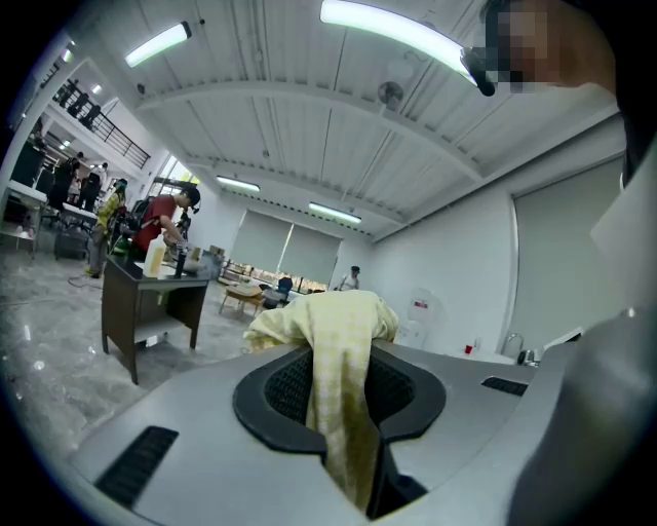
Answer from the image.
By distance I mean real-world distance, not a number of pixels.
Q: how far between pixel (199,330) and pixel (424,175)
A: ~366 cm
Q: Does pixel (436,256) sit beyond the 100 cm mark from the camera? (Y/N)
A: Y
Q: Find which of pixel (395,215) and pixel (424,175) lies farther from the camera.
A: Pixel (395,215) is further away.
